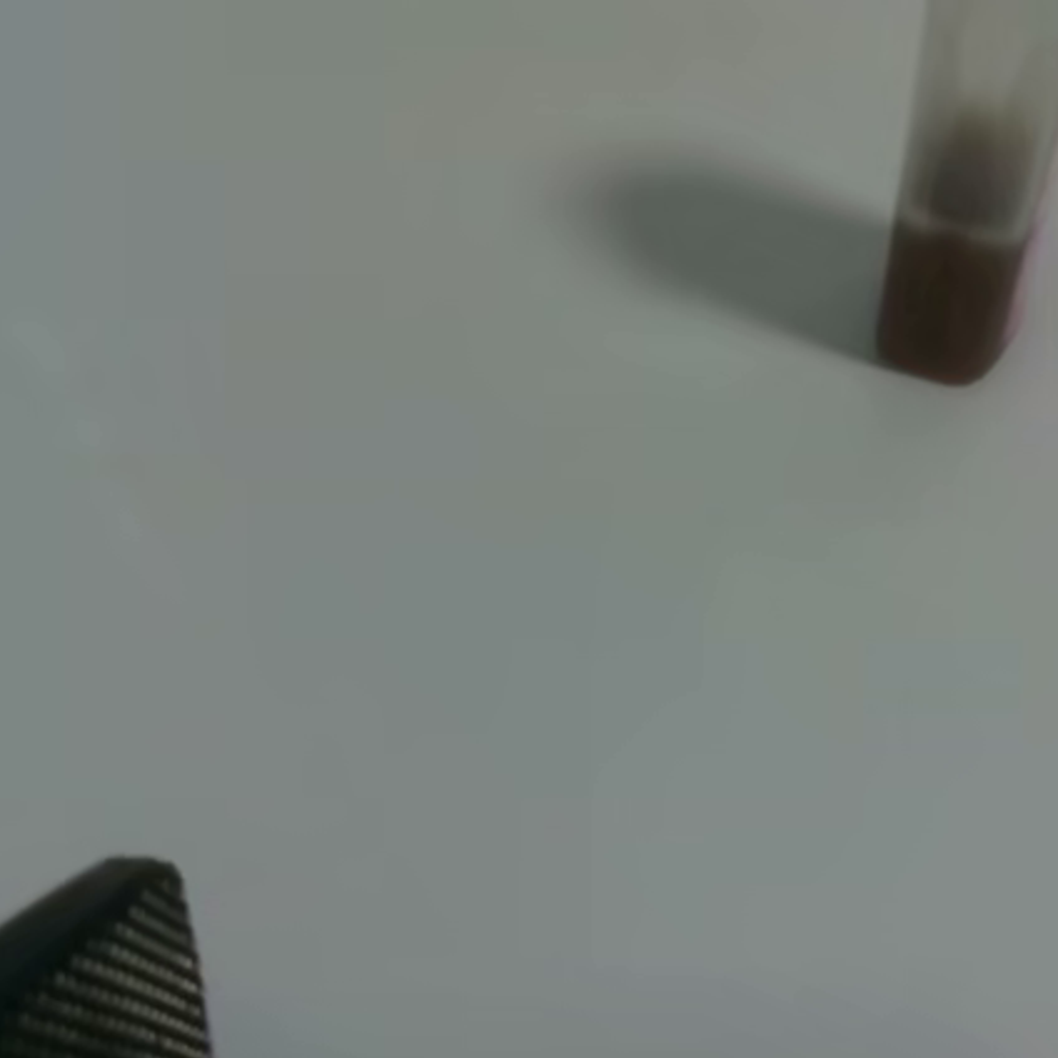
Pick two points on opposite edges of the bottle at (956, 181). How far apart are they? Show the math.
Real span: about 3.6 cm
Edge pixels: (902, 173), (1040, 194)
Span in the image = sqrt((1040 - 902)^2 + (194 - 173)^2) = 140 px
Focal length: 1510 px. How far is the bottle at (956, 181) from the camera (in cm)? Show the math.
Distance from the camera = focal length * real span / span in the image = 1510 * 3.6 / 140 = 38.8 cm
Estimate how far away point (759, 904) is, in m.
0.328
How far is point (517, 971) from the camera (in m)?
0.316
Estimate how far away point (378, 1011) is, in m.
0.309
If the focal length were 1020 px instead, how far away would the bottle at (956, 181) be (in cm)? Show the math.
Distance from the camera = focal length * real span / span in the image = 1020 * 3.6 / 140 = 26.2 cm
